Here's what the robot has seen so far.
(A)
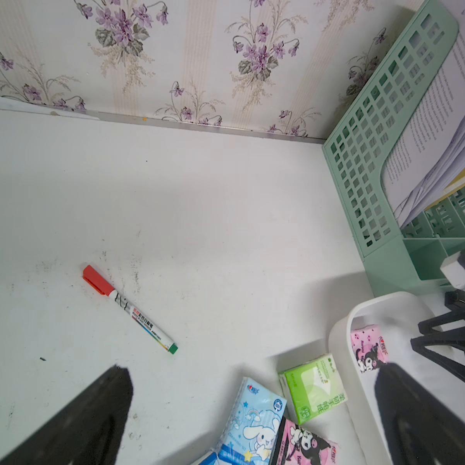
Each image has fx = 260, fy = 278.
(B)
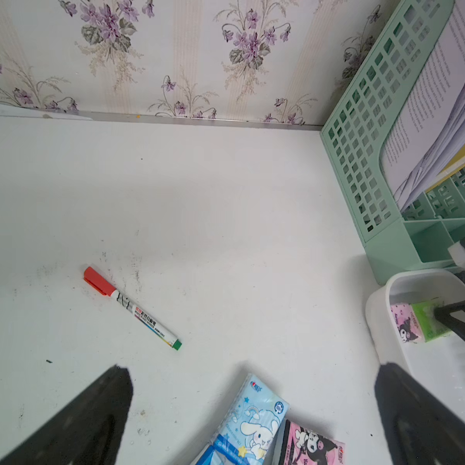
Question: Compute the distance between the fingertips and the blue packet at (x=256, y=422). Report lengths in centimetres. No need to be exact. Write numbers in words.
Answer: Twenty-three centimetres

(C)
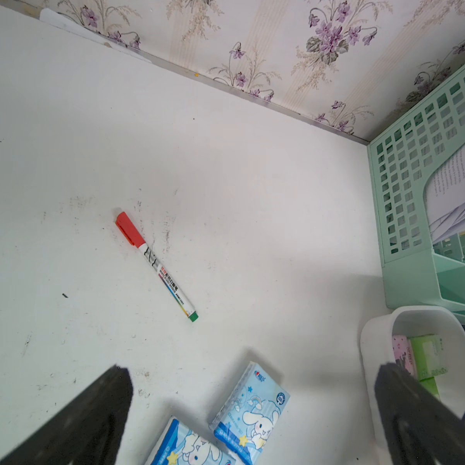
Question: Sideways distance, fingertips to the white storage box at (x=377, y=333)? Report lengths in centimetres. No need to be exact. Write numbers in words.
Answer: Right seventeen centimetres

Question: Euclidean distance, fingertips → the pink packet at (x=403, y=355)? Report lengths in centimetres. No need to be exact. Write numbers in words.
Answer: Thirty-six centimetres

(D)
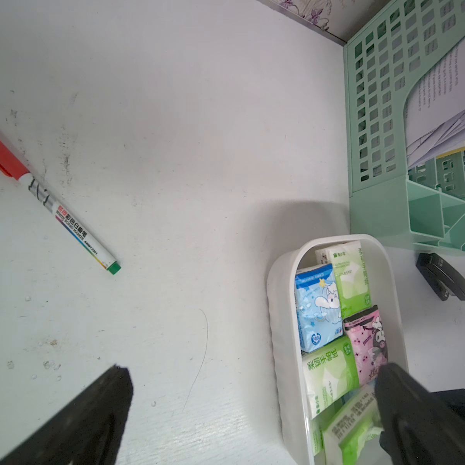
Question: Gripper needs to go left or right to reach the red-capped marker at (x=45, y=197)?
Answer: Left

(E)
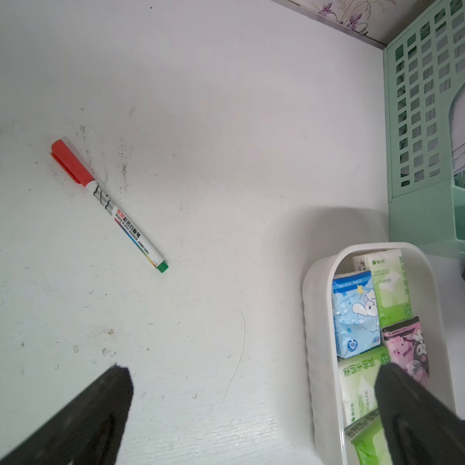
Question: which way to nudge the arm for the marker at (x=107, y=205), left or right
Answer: Left

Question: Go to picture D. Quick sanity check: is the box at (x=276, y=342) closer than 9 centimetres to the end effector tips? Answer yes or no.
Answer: No

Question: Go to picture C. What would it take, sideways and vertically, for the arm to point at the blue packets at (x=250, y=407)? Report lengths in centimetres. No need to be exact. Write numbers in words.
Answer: Left one centimetre, down nineteen centimetres

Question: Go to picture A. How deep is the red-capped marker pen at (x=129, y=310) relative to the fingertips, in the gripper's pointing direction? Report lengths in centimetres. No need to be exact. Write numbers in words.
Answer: Seventeen centimetres

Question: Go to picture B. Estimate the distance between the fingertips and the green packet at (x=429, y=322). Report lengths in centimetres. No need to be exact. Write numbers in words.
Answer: Forty centimetres

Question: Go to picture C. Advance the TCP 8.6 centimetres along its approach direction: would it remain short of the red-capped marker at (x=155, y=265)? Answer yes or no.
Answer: Yes

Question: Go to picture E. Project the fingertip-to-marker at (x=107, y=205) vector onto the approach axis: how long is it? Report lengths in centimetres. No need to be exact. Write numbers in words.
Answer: Sixteen centimetres

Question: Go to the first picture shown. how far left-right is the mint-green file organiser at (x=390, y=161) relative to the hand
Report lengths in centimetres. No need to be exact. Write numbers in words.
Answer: Right twenty-one centimetres

